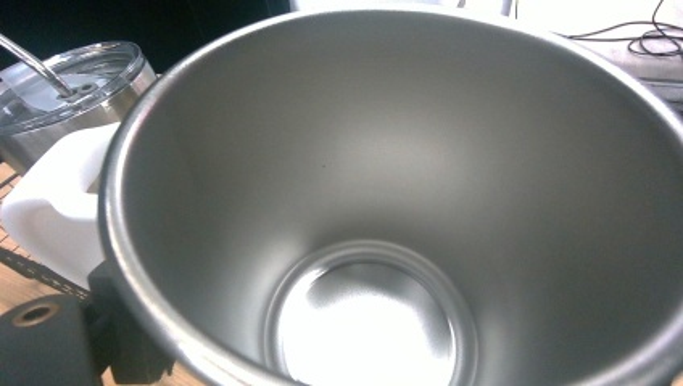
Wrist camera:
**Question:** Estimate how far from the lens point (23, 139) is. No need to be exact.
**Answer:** about 160 mm

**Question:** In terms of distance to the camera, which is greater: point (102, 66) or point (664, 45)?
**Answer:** point (664, 45)

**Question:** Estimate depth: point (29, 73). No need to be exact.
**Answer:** about 190 mm

